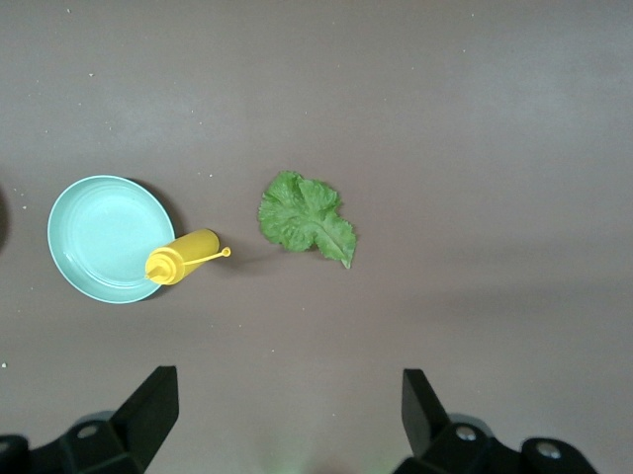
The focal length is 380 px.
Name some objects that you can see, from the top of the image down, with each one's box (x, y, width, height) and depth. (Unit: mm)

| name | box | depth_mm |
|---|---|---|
| green lettuce leaf | [258, 171, 99, 98] | 566 |
| turquoise plate | [47, 176, 127, 127] | 593 |
| yellow squeeze bottle | [145, 229, 85, 55] | 442 |

